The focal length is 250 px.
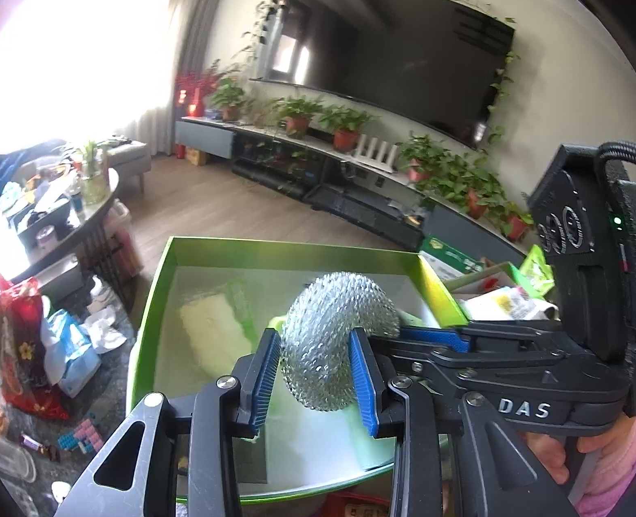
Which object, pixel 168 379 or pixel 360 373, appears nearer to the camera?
pixel 360 373

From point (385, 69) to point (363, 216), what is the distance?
965 mm

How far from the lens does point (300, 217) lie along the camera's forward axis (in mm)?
1519

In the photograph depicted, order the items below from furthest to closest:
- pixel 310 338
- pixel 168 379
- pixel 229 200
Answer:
pixel 229 200 > pixel 168 379 > pixel 310 338

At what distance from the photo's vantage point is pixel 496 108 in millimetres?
1002

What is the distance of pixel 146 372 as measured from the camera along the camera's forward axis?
0.122 meters

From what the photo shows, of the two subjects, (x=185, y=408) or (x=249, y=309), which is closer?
(x=185, y=408)

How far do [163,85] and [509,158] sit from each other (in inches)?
113.72

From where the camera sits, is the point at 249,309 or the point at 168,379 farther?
the point at 249,309

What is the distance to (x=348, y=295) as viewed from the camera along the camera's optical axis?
0.119 m

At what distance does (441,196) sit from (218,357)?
4.457 feet

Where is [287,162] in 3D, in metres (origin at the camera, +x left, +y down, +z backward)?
(0.195, -0.627, -1.558)

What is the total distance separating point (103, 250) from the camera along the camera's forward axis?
1.853 feet

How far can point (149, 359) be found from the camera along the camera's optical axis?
0.428ft

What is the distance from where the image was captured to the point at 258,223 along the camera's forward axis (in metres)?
1.384

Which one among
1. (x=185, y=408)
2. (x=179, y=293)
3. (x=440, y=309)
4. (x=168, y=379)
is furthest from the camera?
(x=440, y=309)

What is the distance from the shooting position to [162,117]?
1.846 metres

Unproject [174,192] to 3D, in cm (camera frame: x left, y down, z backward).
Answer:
(99.3, -47.3, -150.8)

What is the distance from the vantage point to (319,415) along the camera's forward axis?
0.154m

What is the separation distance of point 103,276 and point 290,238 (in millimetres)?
930

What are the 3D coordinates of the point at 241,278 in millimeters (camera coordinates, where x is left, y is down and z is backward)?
(73, 19, -233)

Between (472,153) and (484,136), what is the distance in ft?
0.460

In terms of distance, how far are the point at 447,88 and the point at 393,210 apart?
857 millimetres
